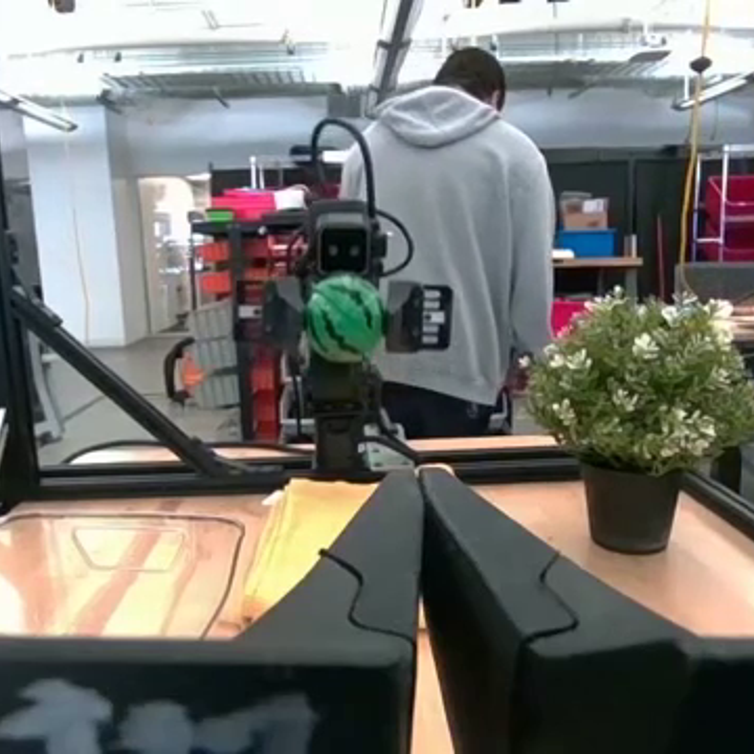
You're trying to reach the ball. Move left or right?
Left.
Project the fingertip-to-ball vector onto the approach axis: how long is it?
36cm.
